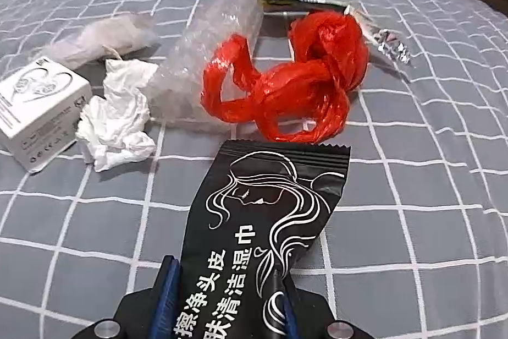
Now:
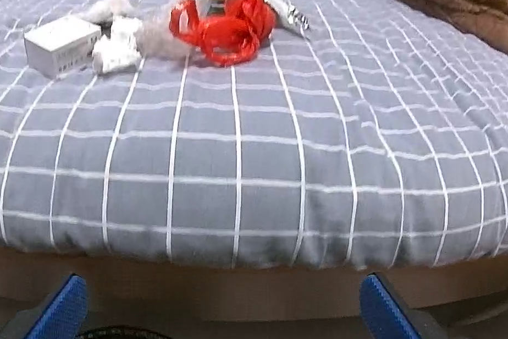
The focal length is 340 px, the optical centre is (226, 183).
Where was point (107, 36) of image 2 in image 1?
[100, 96]
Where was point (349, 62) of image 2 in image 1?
[464, 123]
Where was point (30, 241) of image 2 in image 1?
out of view
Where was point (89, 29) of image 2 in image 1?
[72, 86]
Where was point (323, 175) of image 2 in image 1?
out of view
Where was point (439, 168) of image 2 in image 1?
out of view
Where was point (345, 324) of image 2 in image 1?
out of view
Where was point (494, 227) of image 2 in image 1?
out of view
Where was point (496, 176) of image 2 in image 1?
out of view
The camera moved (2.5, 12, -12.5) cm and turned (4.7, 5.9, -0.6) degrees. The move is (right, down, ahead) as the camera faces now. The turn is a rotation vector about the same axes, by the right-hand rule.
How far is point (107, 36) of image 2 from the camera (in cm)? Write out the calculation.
Same point in image 1: (100, 96)
Lens distortion: too large to triangulate
Estimated depth ≈ 34.3 cm
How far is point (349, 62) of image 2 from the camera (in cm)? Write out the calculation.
Same point in image 1: (464, 123)
Lens distortion: too large to triangulate
Estimated depth ≈ 37.7 cm
